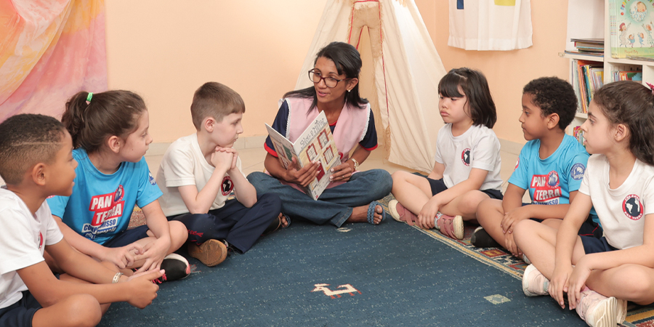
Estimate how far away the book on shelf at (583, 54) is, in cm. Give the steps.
Edge pixels: (564, 52), (603, 54)
Actual size ~ 16.1 cm
Size in the image = sqrt((603 - 564)**2 + (54 - 52)**2) = 39 px
Focal length ~ 540 px
Distance from the camera = focal length * actual size / size in the image = 540 * 16.1 / 39 = 222.9 cm
